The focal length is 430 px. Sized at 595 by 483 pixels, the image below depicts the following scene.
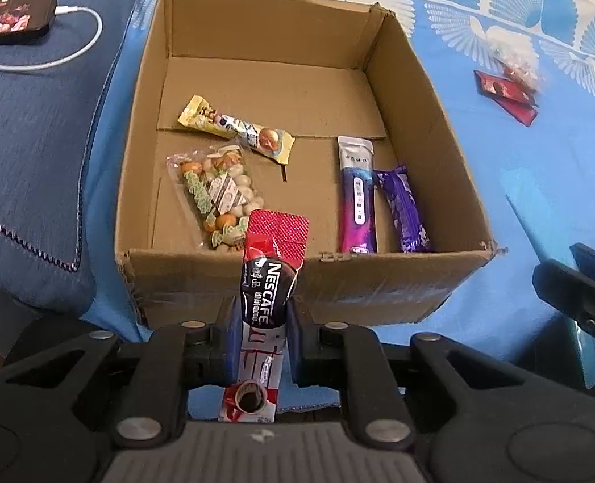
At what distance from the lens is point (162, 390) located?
71 mm

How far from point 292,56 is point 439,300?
355 mm

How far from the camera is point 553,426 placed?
0.185 ft

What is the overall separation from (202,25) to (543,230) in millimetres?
512

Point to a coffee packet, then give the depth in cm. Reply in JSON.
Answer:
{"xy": [269, 278], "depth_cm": 16.0}

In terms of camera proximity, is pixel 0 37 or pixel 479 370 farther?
pixel 0 37

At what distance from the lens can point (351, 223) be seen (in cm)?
40.6

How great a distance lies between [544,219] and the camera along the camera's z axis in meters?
0.509

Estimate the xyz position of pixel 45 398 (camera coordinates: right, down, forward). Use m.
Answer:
(-0.044, 0.029, 0.061)

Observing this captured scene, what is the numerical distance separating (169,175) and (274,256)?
269 millimetres

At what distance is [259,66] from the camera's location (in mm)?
511

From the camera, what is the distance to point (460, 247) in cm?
35.3

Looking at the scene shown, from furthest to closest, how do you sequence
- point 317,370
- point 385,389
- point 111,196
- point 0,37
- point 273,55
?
point 273,55
point 111,196
point 0,37
point 317,370
point 385,389

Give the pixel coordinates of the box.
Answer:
[306, 284]

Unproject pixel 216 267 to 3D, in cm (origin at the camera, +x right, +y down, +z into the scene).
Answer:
(-5.2, 1.7, 27.0)

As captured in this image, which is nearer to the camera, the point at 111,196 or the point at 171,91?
the point at 111,196

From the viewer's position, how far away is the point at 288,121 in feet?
1.552

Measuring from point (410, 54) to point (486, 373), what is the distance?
43.0cm

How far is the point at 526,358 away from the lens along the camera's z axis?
40.3 cm
